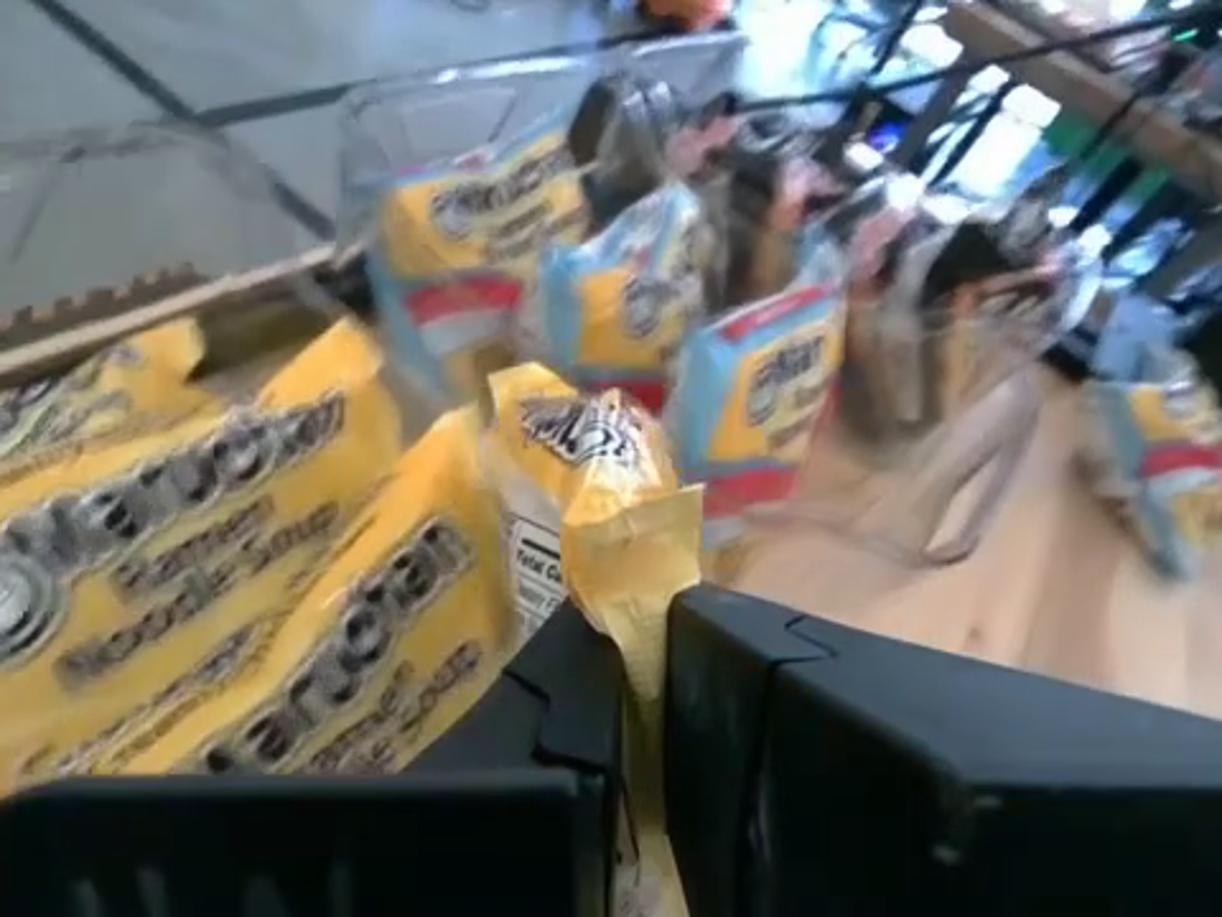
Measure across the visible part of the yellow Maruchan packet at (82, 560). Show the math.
Physical span ≈ 5.5 cm
Edge pixels: (46, 469), (149, 727)
Apparent span = √((149 - 46)² + (727 - 469)²) = 278 px
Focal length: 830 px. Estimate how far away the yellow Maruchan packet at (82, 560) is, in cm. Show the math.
Distance from the camera = focal length · physical span / apparent span = 830 · 5.5 / 278 = 16.4 cm
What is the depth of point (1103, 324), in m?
0.643
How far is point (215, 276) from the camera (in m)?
0.331
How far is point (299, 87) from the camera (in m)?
2.335
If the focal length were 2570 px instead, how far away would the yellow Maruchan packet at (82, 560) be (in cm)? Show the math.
Distance from the camera = focal length · physical span / apparent span = 2570 · 5.5 / 278 = 50.8 cm
